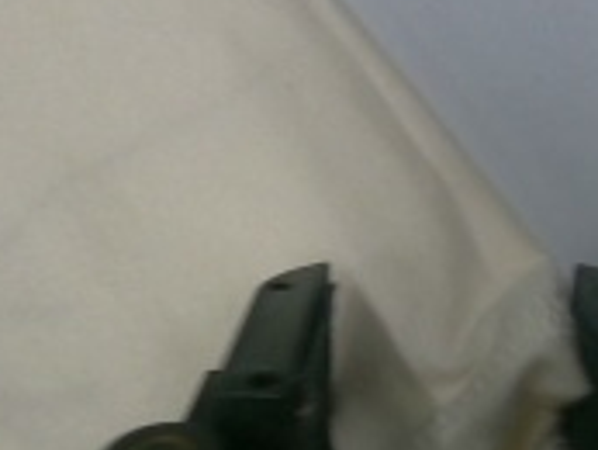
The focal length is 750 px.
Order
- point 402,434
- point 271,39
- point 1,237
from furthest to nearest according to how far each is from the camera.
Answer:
point 271,39 > point 1,237 > point 402,434

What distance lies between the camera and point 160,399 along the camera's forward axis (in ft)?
0.308

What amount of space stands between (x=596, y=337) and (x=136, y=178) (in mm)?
64

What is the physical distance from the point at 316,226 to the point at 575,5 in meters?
0.066

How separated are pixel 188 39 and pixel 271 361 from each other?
0.254 feet

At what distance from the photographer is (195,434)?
0.069 meters

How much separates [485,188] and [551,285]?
2.2 centimetres

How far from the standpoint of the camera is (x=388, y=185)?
0.099 m

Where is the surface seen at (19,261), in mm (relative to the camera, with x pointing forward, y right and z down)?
(104, -37, 5)

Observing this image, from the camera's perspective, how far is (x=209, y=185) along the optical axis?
0.105 m

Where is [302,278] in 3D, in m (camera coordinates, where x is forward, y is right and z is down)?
(0.090, 0.001, 0.007)

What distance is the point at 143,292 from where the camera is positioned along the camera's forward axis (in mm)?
100

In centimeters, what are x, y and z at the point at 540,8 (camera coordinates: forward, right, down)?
(13.0, 4.2, -3.7)

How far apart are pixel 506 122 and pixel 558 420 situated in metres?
0.055

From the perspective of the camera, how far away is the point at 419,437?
0.273ft

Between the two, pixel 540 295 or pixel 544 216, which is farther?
pixel 544 216

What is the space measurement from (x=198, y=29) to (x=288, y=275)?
6.2cm

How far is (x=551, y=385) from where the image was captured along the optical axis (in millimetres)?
81

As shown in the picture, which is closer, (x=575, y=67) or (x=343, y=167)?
(x=343, y=167)

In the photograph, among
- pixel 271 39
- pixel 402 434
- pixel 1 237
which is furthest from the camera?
pixel 271 39

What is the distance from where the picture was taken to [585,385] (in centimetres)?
7.9

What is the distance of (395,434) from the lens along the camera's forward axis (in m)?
0.084

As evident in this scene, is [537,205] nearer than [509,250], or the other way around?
[509,250]
